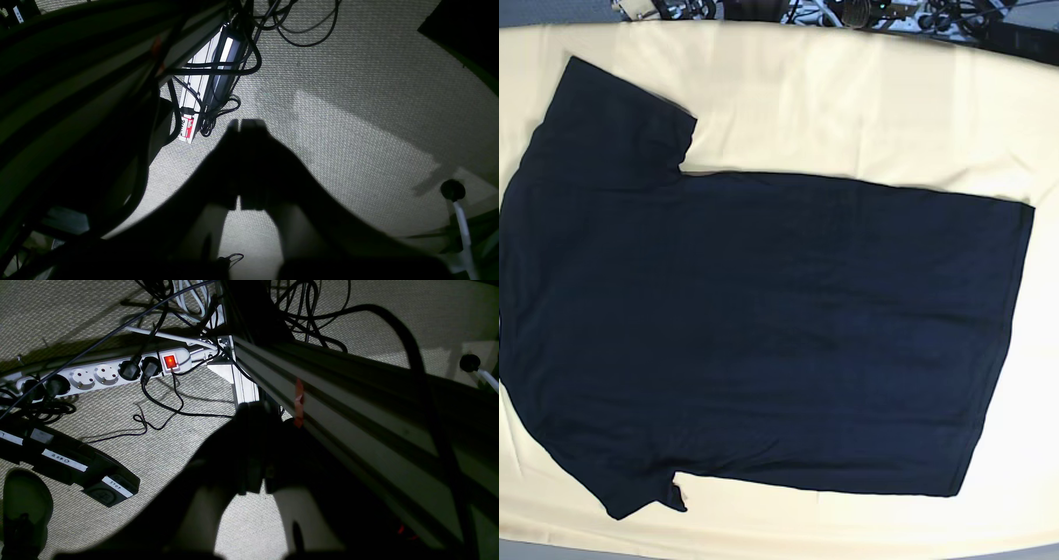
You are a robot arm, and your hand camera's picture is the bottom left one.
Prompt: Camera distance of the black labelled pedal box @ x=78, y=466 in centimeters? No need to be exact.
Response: 51 cm

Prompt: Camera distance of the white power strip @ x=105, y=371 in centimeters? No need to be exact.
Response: 39 cm

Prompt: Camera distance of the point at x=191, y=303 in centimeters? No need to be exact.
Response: 42 cm

